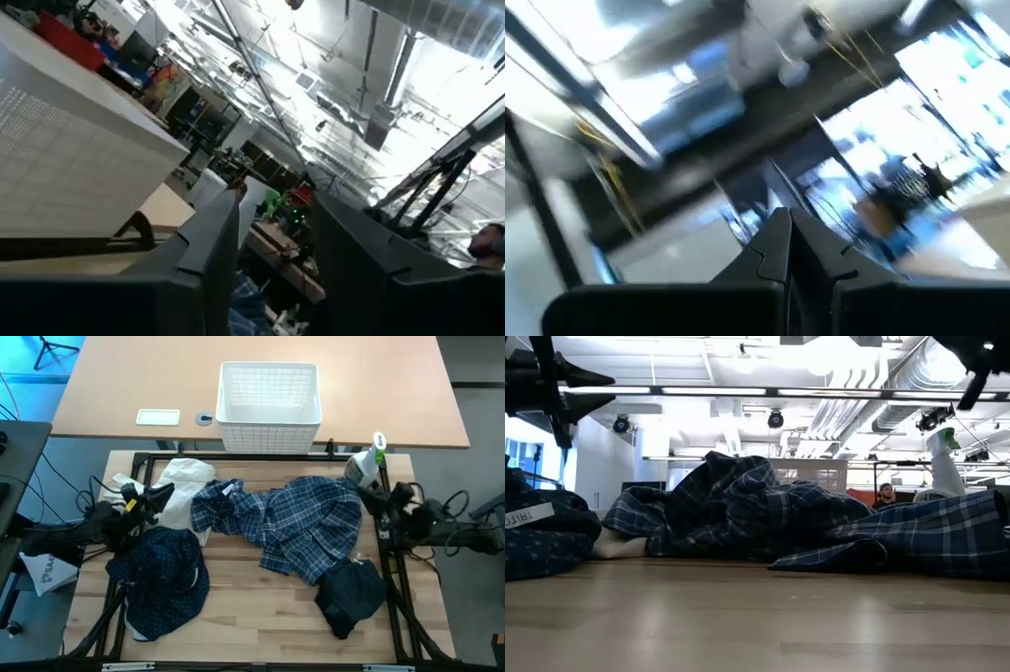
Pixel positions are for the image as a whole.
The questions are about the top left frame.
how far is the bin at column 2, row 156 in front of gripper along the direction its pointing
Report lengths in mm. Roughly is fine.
I'd say 224 mm.

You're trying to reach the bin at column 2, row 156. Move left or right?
I'm going with left.

